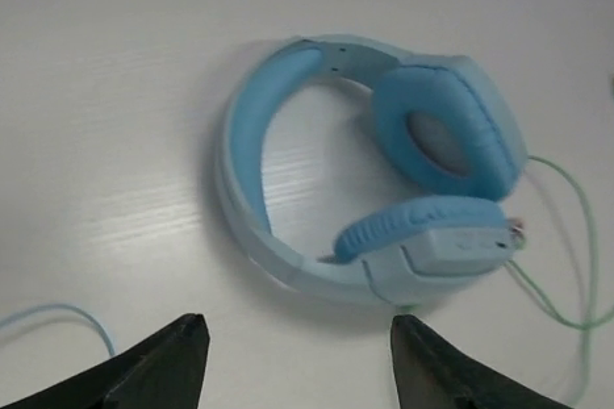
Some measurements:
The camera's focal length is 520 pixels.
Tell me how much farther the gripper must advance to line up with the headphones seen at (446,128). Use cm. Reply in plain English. Projected onto the approach axis, the distance from the fingertips to the headphones seen at (446,128) comes to 20.3 cm.
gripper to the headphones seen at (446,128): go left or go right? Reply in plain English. For alignment with the headphones seen at (446,128), the direction of travel is right.
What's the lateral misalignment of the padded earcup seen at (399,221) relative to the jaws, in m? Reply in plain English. The lateral move that lines the hand up with the padded earcup seen at (399,221) is 0.053 m to the right.
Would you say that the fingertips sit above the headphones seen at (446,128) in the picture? No.
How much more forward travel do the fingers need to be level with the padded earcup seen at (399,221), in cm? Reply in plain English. Along where the gripper points, the separation between its tips and the padded earcup seen at (399,221) is 12.4 cm.
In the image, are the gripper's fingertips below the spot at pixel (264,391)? No.
